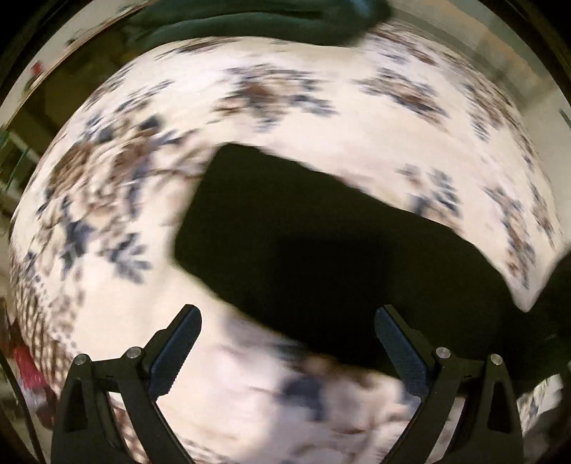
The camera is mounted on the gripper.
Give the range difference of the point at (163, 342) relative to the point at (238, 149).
-17.2 cm
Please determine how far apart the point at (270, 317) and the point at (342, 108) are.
31.8 cm
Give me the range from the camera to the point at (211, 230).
21.5 cm
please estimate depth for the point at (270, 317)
19.3 cm
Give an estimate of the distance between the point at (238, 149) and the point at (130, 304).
22.0 cm
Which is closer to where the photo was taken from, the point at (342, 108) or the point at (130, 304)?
the point at (130, 304)
